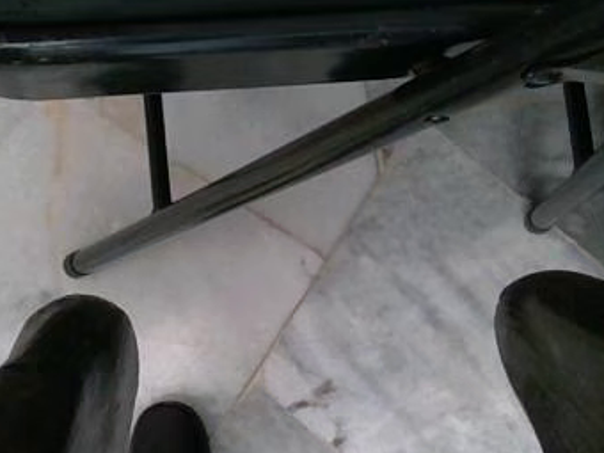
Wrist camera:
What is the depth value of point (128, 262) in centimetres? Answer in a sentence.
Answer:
It's roughly 62.6 centimeters from the lens.
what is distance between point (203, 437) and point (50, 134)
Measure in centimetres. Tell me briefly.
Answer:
Approximately 30.2 centimeters.
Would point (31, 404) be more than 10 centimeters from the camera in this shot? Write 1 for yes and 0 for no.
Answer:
0
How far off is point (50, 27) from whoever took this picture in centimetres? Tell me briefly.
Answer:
Close to 23.6 centimeters.
